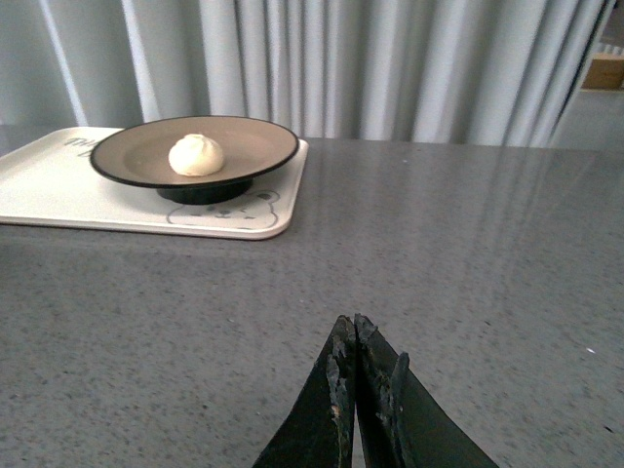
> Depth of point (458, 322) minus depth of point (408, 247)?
-8.5 cm
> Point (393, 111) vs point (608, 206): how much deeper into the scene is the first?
17.7 cm
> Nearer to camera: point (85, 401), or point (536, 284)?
point (85, 401)
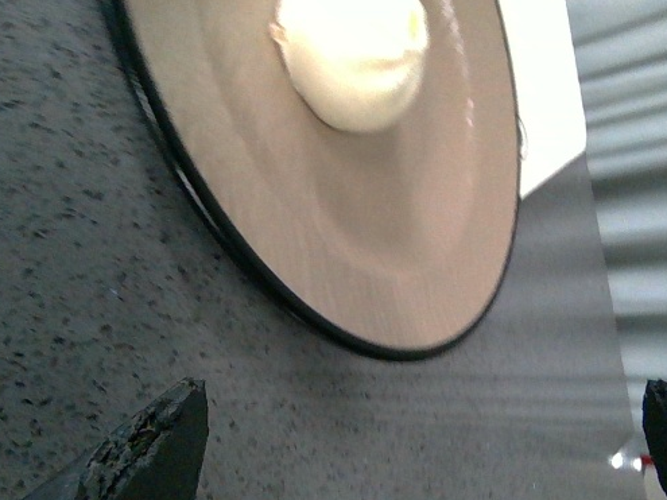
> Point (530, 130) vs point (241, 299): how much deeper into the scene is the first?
26.0 cm
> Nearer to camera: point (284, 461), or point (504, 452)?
point (284, 461)
